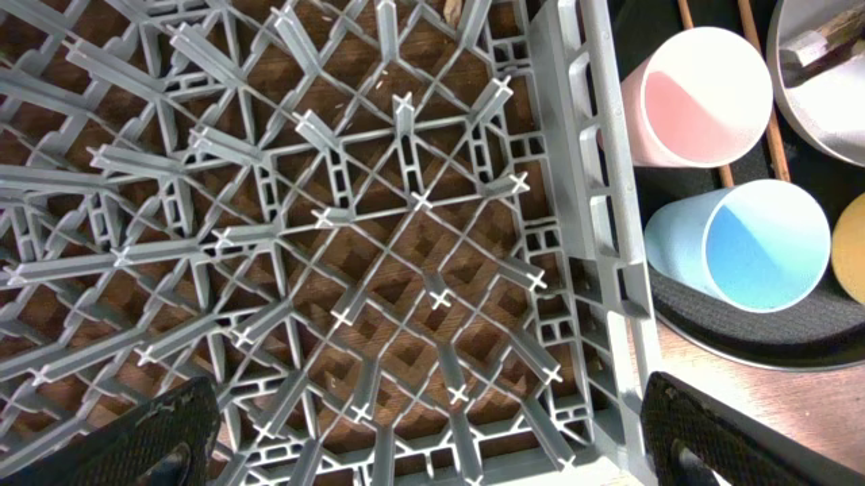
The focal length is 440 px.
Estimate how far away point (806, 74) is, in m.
0.323
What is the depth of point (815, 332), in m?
0.343
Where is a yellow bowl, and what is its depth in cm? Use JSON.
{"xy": [842, 240], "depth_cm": 32.4}
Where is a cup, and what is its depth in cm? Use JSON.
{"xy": [737, 238], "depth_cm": 29.7}
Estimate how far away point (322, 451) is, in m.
0.317
